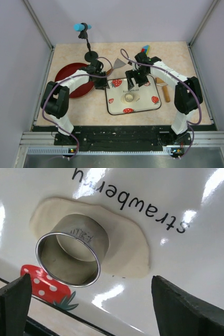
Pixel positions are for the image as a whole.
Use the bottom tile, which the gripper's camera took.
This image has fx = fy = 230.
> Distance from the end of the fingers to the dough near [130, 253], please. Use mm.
78 mm.
